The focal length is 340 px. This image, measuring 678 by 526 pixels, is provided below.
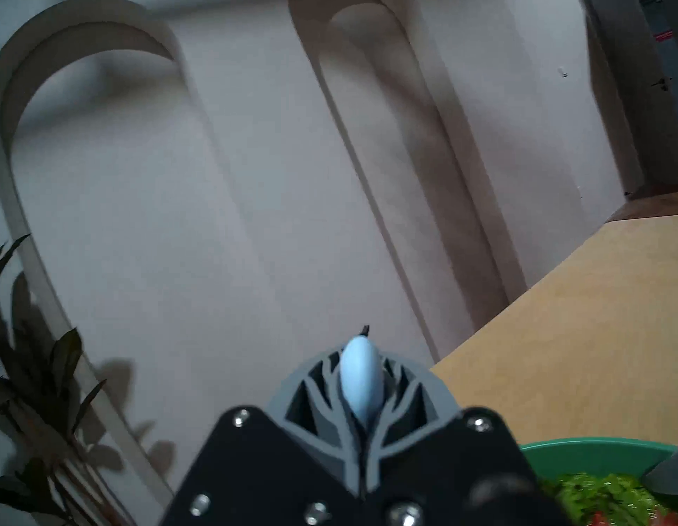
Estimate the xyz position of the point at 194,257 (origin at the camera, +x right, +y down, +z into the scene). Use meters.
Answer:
(-0.600, -0.022, 1.413)

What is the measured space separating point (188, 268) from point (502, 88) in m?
2.054

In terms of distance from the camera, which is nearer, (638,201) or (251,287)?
(251,287)

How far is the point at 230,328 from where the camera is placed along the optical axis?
4.783 feet

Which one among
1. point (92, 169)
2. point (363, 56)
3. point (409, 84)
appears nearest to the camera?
point (92, 169)

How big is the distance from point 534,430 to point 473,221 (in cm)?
190.4

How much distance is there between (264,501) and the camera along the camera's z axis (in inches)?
2.30

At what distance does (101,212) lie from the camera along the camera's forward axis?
4.193 feet

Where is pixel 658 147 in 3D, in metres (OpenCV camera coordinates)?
(3.280, -1.182, 2.797)

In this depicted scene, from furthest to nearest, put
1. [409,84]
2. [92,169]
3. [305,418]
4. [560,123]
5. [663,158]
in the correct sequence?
1. [663,158]
2. [560,123]
3. [409,84]
4. [92,169]
5. [305,418]

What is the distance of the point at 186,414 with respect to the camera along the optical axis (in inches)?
54.54

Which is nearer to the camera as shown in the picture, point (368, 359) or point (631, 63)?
point (368, 359)

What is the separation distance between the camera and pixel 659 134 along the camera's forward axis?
8.942 ft

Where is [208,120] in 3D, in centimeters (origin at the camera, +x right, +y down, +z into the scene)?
(-50.7, -54.4, 127.8)

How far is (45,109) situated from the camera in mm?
1177

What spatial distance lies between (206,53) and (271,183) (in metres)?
0.576

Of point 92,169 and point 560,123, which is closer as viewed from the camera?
point 92,169

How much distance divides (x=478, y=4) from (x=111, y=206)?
7.813 feet

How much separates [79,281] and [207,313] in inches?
19.74

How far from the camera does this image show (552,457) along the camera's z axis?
0.194 m

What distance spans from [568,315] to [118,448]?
1421mm

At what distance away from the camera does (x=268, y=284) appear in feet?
4.984

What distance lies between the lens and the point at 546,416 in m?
0.313
